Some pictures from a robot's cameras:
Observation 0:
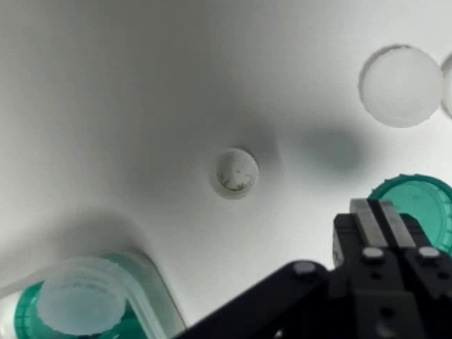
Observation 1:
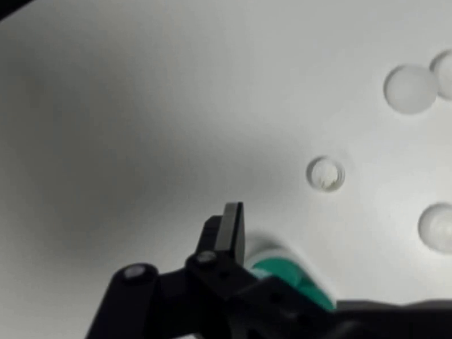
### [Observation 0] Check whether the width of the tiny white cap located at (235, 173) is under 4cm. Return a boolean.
true

